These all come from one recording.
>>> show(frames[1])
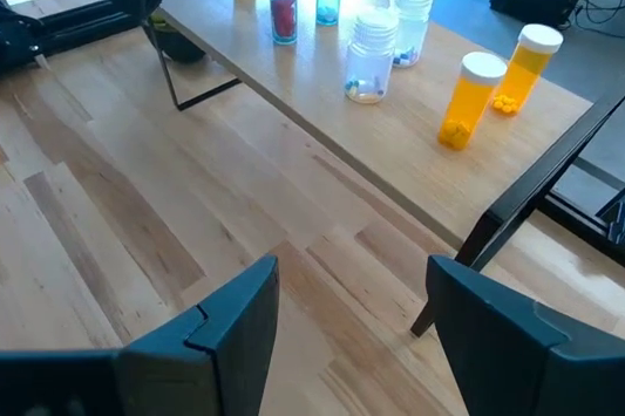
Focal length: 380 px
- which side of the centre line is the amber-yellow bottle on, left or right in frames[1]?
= right
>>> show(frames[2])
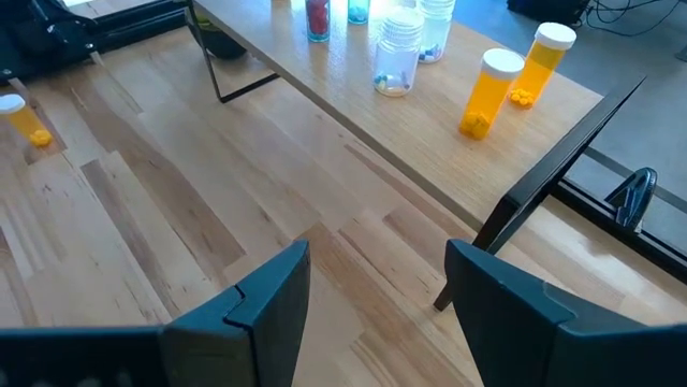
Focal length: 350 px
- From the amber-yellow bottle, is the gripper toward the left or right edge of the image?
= left
